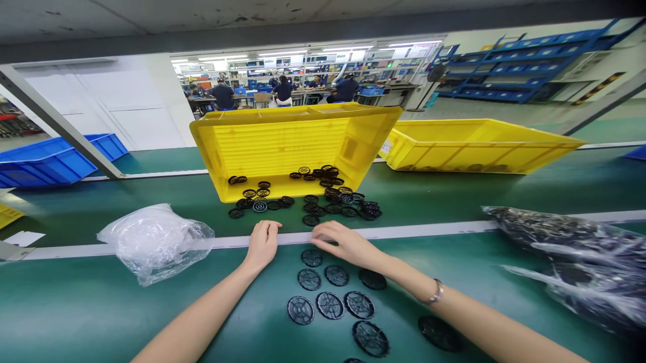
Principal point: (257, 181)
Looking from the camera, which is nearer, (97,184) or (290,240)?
(290,240)

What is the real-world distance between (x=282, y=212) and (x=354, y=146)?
0.36 m

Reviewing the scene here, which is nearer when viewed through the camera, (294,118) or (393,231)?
(294,118)

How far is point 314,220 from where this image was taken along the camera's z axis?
1.510ft

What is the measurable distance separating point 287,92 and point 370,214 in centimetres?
414.0

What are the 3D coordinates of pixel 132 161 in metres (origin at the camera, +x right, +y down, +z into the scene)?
(-0.856, -0.179, 1.085)

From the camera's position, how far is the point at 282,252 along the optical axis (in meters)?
0.39

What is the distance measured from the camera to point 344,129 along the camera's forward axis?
523mm

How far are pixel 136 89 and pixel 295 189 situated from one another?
1833 mm

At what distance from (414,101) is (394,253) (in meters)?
6.57

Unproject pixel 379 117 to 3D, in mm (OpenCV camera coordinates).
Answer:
(303, -213, 394)

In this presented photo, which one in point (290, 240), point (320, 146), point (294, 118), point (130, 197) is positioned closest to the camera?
point (294, 118)

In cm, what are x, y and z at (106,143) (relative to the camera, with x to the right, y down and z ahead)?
(-86.5, -29.2, 90.8)

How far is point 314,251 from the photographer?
378mm

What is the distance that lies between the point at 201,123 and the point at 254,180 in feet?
1.16

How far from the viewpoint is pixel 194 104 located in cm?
437.2

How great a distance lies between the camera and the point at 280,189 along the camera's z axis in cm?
57.1

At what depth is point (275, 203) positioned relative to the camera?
20.44 inches

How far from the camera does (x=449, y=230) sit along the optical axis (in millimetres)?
420

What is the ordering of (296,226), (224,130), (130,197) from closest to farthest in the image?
1. (296,226)
2. (224,130)
3. (130,197)

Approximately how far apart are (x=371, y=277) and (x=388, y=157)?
68.4cm

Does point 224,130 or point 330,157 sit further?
point 330,157

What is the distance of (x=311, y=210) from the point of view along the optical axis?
19.30 inches
